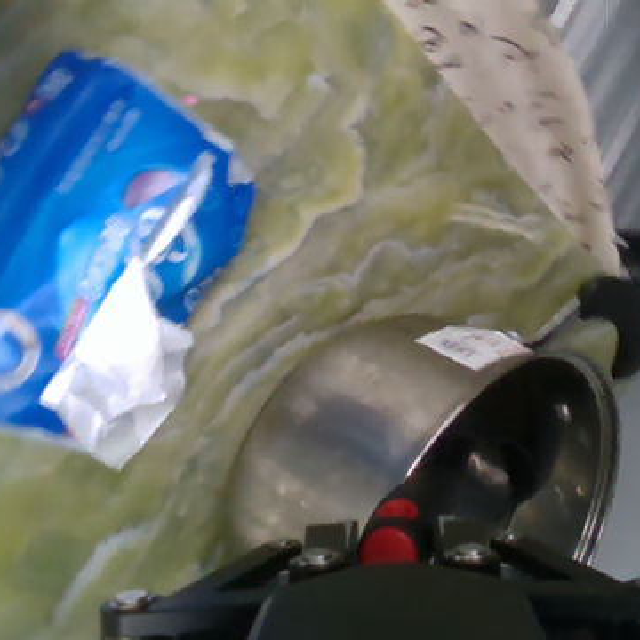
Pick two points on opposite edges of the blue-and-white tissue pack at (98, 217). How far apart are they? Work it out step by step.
Real span ≈ 14.0 cm
Endpoints: (0, 429), (157, 92)
Span in the image = √((157 − 0)² + (429 − 92)²) = 372 px
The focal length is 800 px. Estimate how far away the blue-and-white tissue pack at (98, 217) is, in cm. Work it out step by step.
Distance = focal length × real span ÷ span in the image = 800 × 14.0 ÷ 372 = 30.1 cm
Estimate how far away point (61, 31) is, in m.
0.32
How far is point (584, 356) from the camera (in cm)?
45.3
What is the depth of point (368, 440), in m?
0.38
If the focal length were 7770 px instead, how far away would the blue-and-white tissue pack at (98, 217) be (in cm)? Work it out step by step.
Distance = focal length × real span ÷ span in the image = 7770 × 14.0 ÷ 372 = 292.4 cm
